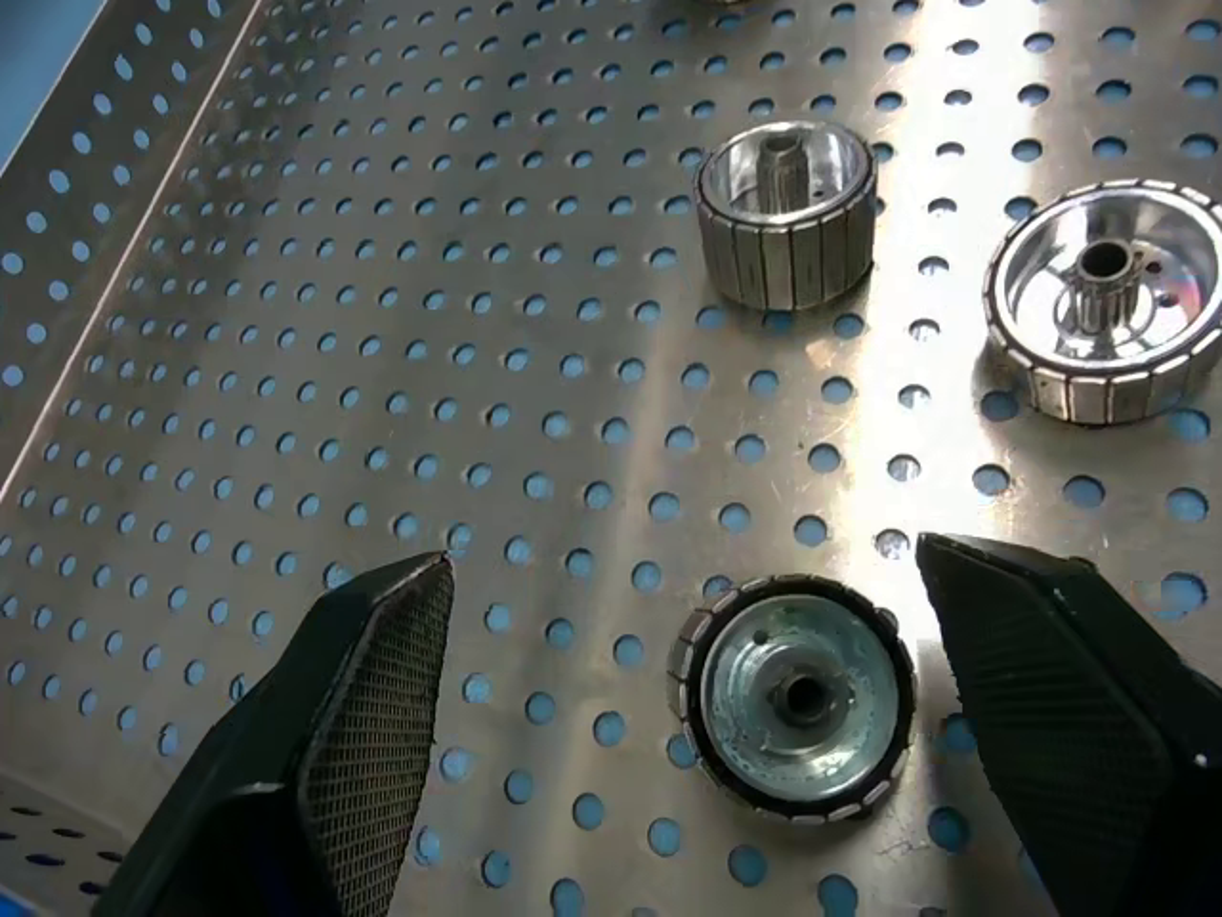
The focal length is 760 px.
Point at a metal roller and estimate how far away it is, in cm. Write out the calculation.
Location: (787, 186)
Endpoints: (786, 123), (786, 308)
Size in pixels = 308 - 123 = 185 px
Real size ~ 4.0 cm
Depth = focal length * real size / size in pixels = 760 * 4.0 / 185 = 16.4 cm
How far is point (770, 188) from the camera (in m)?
0.159
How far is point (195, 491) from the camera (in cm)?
21.5
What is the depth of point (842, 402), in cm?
16.0
